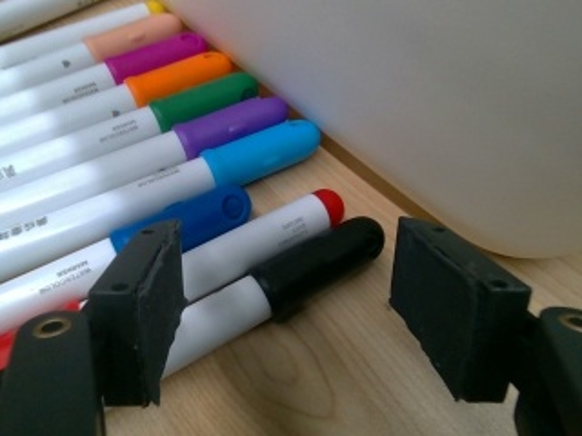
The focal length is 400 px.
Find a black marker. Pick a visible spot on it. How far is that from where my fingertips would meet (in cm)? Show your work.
Where the fingertips would meet: pixel (285, 248), depth ≈ 11.2 cm
Black marker: pixel (297, 273), depth ≈ 11.9 cm
Ahead = object depth - fingertip depth = 11.9 - 11.2 = 0.7 cm
Right of the fingertips ≈ 0.4 cm
Down from the fingertips ≈ 0.8 cm
Straight-line distance = sqrt(ahead^2 + right^2 + down^2) = sqrt(0.7^2 + 0.4^2 + 0.8^2) = 1.1 cm
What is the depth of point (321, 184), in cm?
15.6
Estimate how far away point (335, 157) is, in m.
0.163
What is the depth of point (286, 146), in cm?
14.8
